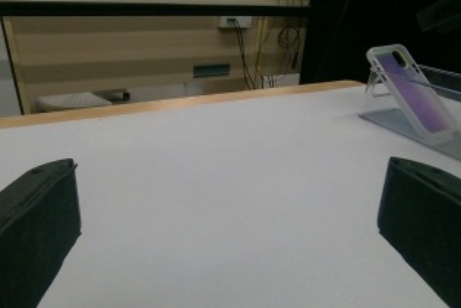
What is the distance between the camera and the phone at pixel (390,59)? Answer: 45cm
